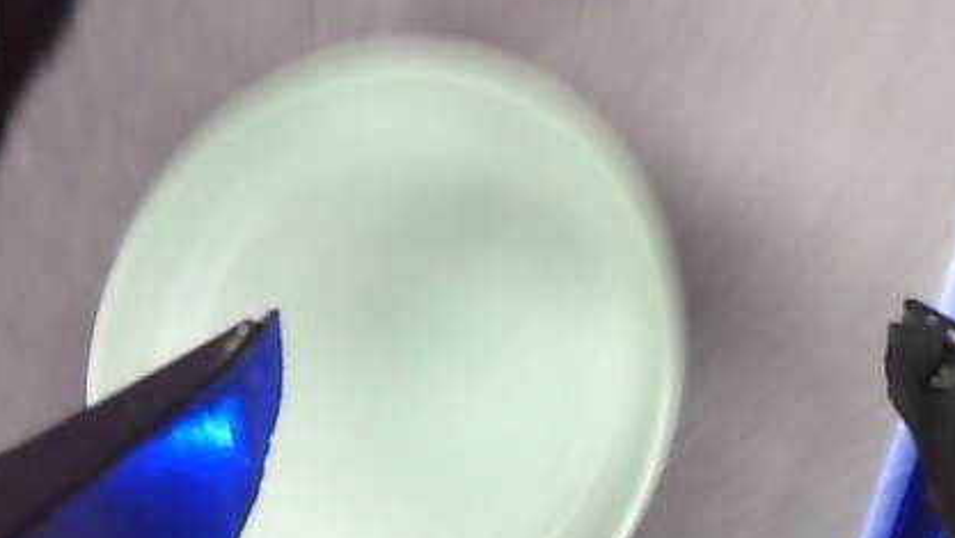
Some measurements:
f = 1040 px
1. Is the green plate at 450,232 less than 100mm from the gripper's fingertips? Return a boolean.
false
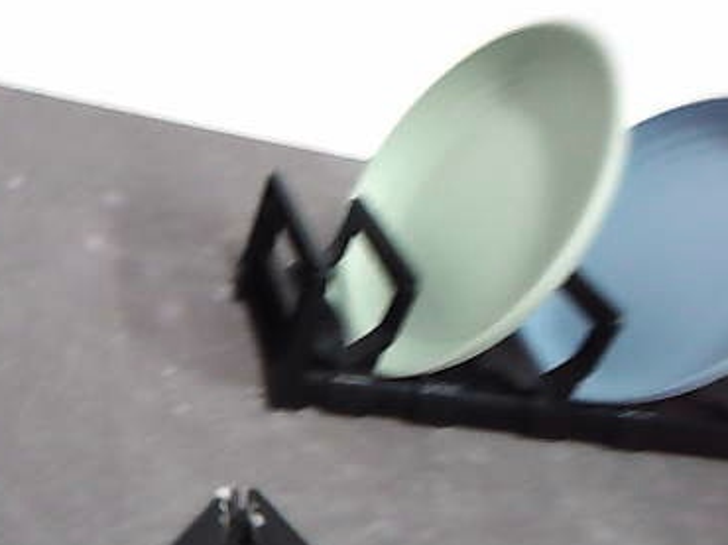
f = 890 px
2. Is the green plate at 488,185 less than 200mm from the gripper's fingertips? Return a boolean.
false
